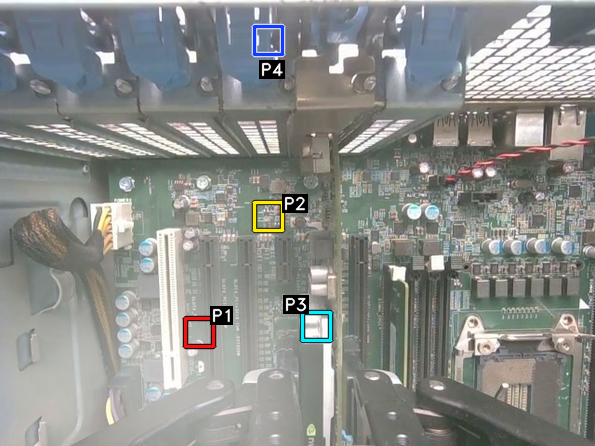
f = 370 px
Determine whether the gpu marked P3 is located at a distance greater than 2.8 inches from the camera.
Yes
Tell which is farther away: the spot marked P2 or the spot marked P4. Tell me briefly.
The spot marked P2 lies farther out.
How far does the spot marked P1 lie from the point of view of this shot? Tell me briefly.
Around 8.1 inches.
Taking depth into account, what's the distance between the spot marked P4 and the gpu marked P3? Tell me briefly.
Best guess: 4.0 inches.
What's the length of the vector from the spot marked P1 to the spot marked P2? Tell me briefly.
About 3.0 inches.
